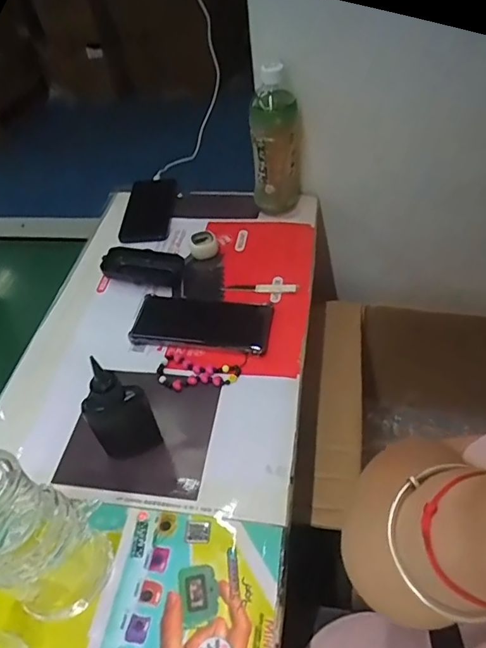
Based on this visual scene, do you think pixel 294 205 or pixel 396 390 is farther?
pixel 396 390

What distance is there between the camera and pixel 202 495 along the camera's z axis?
0.459m

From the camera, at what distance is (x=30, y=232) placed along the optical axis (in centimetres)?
88.9

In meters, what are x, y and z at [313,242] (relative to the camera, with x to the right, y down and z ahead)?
(0.100, -0.115, 0.699)

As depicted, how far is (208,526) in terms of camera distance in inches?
17.38

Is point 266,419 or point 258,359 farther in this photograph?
point 258,359

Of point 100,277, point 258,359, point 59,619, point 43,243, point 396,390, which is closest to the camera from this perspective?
point 59,619

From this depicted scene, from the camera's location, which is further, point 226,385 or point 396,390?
point 396,390

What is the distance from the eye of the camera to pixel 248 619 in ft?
1.283

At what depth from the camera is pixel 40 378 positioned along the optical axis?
1.849 ft

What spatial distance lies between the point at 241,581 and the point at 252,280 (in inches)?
14.21

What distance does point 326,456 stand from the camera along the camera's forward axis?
0.597m

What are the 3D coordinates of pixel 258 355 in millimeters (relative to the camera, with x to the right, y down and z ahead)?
(18, 36, 564)

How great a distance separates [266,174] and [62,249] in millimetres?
364

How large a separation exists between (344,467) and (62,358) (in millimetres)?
354

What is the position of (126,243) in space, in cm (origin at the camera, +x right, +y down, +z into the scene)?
(-17.0, -11.8, 72.1)

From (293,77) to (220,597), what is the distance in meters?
0.605

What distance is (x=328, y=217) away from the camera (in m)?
0.906

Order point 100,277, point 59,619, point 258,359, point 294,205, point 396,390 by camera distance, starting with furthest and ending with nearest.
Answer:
point 396,390, point 294,205, point 100,277, point 258,359, point 59,619

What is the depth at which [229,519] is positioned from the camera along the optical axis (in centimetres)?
44.4

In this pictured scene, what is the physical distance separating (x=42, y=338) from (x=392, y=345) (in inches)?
21.80

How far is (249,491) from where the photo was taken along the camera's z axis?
1.508ft

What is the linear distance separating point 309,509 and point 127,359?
26.8 cm
